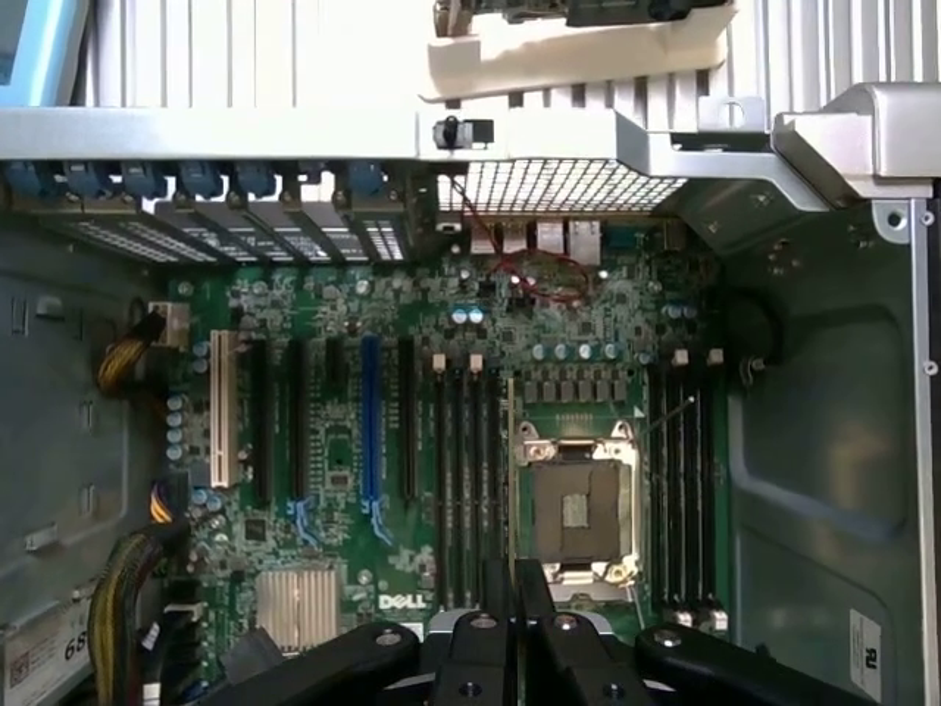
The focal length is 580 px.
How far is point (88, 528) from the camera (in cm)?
26.5
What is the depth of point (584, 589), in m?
0.327
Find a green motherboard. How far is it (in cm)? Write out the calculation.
Position in the image: (387, 427)
Edges: (177, 476), (723, 423)
Size in pixels = sqrt((723 - 177)**2 + (476 - 423)**2) = 549 px
Actual size ~ 31.4 cm
Distance from the camera = focal length * actual size / size in pixels = 580 * 31.4 / 549 = 33.2 cm
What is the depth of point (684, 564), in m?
0.335
